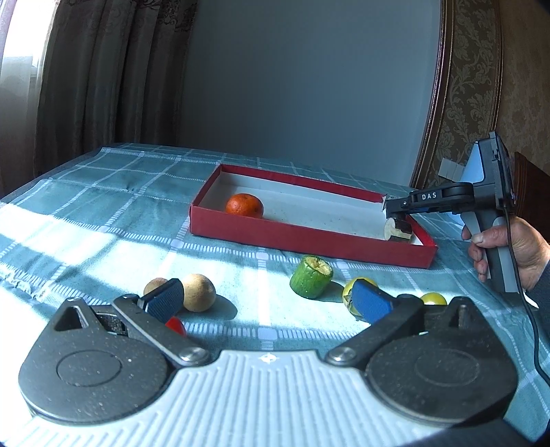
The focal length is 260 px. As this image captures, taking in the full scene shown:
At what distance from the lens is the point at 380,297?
10.4 centimetres

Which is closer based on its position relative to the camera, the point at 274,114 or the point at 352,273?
the point at 352,273

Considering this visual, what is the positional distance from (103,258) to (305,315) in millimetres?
187

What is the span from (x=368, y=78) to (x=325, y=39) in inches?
11.06

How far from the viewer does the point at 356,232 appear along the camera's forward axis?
14.05 inches

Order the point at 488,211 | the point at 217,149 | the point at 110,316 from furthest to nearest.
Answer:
the point at 217,149 → the point at 488,211 → the point at 110,316

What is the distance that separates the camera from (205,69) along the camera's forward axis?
1.13 m

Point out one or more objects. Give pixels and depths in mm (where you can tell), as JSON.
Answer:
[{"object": "green cut chunk", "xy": [311, 275], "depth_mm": 211}, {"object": "red fruit", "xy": [176, 325]}, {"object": "checked tablecloth", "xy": [102, 213], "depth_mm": 269}, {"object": "box", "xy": [309, 240], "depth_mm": 271}]

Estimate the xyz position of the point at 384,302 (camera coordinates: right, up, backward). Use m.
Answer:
(0.051, -0.037, -0.100)

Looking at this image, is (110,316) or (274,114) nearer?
(110,316)

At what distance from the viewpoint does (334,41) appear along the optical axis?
97.6 centimetres

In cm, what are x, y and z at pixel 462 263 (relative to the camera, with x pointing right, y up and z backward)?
(31.4, -7.3, -32.5)

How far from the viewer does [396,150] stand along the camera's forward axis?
1107mm

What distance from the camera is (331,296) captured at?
0.22 metres

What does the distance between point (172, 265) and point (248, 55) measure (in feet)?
3.92

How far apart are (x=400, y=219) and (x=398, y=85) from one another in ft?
3.33

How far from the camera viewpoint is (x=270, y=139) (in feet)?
4.00

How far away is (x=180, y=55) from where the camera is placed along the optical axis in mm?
1070
